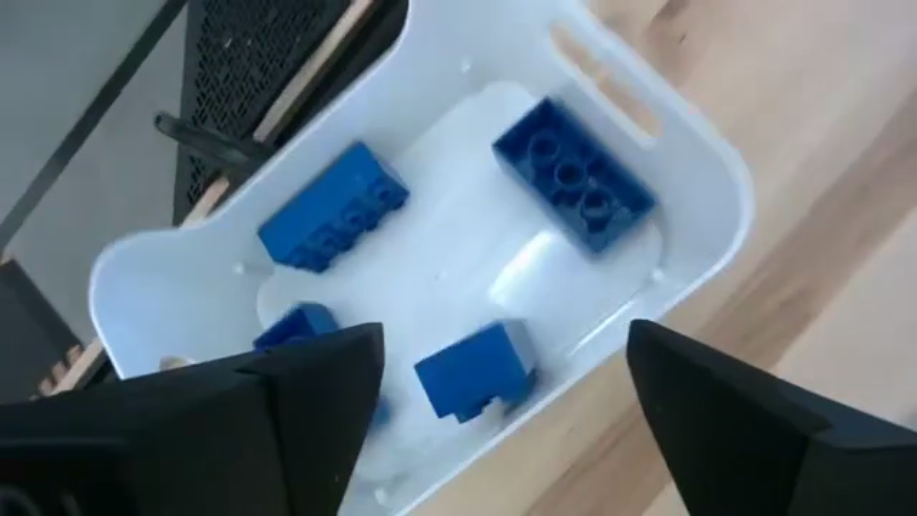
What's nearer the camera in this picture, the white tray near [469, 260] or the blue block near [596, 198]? The blue block
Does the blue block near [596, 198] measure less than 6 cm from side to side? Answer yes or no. Yes
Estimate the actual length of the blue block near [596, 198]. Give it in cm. Roughly 6.1 cm
